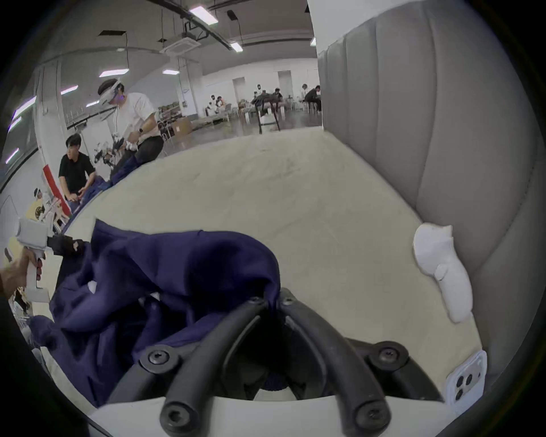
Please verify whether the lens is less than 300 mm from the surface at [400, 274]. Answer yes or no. Yes
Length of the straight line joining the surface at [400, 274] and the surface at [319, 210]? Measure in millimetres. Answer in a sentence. distance from the surface at [400, 274] to the surface at [319, 210] is roughly 149 mm
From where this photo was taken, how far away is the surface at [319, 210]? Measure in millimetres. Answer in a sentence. The range from the camera to the surface at [319, 210] is 244 mm.
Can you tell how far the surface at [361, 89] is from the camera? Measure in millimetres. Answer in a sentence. Measured from the camera, the surface at [361, 89] is 275 mm away.
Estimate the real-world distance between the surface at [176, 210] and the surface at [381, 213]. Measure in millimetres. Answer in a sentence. The Euclidean distance from the surface at [176, 210] to the surface at [381, 213] measures 383 mm.
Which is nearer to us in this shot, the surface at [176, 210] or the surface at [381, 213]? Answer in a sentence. Between the surface at [176, 210] and the surface at [381, 213], the one closer to the camera is the surface at [381, 213].
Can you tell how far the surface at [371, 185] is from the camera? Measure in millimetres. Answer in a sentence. In this image, the depth of the surface at [371, 185] is roughly 284 mm.
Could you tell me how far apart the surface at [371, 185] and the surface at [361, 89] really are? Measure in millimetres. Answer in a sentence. The surface at [371, 185] and the surface at [361, 89] are 251 mm apart.
